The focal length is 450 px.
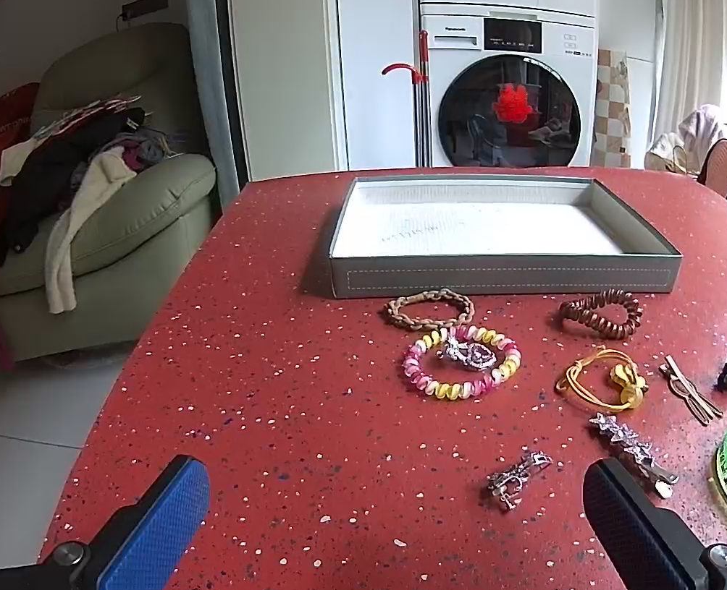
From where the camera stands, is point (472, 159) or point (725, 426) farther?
point (472, 159)

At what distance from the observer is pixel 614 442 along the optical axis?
19.3 centimetres

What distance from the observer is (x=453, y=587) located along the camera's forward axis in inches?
5.90

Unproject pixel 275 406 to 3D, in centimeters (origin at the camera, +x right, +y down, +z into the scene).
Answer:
(-5.2, 6.5, 25.3)

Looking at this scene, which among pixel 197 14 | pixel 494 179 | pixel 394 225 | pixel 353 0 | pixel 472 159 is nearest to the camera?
pixel 394 225

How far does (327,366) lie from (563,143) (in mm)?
1430

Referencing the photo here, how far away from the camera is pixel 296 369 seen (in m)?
0.281

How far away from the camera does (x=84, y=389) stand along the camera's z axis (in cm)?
109.2

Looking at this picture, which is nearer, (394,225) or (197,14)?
(394,225)

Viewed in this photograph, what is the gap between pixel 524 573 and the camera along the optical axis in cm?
15.0

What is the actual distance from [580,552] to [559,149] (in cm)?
150.4

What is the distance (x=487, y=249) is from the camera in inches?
15.41

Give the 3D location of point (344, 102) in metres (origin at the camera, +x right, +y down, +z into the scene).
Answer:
(-0.071, -0.642, 1.390)

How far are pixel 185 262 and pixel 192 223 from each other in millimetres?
106

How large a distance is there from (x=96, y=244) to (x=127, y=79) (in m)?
0.812

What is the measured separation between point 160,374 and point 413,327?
0.181 metres

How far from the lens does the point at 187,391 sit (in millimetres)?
273

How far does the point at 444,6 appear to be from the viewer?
46.70 inches

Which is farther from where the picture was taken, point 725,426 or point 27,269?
point 27,269

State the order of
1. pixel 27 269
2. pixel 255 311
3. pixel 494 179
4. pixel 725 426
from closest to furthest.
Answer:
pixel 725 426 < pixel 255 311 < pixel 494 179 < pixel 27 269

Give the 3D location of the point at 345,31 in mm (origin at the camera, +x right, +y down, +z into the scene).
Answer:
(-71, -864, 1279)

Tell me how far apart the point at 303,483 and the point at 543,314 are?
0.206 meters

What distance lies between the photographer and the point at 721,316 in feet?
0.933
